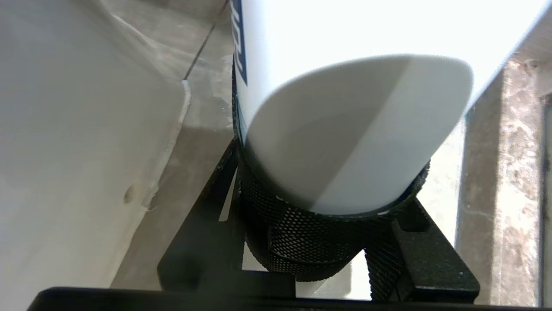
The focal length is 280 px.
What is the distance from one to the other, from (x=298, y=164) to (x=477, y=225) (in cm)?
29.9

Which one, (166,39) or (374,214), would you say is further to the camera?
(166,39)

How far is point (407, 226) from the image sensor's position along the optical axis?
81 mm

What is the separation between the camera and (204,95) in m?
0.33

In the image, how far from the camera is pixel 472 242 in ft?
0.89

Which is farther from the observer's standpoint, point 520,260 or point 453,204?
point 453,204

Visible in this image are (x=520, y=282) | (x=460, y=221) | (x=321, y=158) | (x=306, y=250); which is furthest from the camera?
(x=460, y=221)

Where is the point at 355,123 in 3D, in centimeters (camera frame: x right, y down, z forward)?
(1.4, -0.5, 5.0)

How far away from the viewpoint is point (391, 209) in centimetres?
7.1

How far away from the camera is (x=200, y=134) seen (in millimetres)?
315

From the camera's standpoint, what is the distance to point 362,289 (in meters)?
0.28

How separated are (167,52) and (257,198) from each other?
12.77 inches

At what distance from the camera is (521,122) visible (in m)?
0.28

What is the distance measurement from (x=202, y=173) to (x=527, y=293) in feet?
1.05

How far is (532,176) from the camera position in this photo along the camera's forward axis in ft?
0.88

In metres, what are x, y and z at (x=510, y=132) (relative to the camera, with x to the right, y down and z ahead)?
(0.242, -0.021, 0.282)

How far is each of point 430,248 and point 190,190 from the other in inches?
10.24

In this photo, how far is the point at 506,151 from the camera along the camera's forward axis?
0.904 feet

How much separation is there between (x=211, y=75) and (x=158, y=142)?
0.352ft

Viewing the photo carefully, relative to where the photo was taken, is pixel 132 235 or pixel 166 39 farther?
pixel 166 39

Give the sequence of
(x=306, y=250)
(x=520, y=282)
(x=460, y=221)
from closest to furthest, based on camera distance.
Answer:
(x=306, y=250) → (x=520, y=282) → (x=460, y=221)

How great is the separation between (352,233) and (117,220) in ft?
0.82

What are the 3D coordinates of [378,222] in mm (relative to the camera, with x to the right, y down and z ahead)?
(26, 18, 71)
